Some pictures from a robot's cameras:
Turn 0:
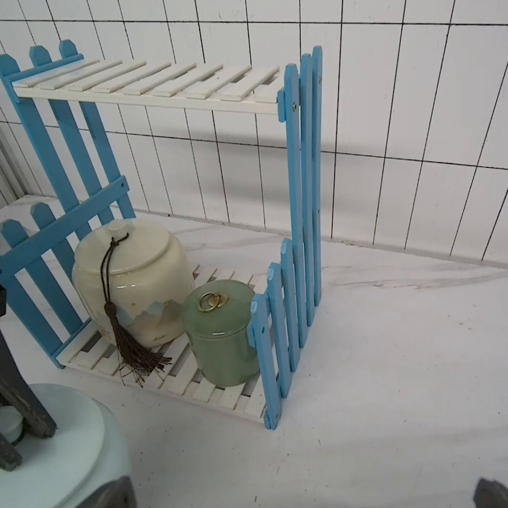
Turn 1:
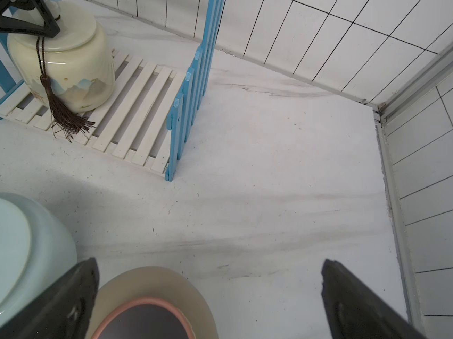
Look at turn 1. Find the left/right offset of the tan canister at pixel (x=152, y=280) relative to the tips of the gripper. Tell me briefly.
Probably 1.9 inches left.
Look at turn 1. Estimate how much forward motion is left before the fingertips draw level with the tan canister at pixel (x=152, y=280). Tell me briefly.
2.4 inches along the approach axis.
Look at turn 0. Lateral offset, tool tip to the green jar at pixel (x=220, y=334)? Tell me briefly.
Should be 3.3 inches left.
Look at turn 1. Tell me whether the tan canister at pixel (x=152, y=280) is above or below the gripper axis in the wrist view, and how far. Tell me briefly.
About 3.6 inches down.
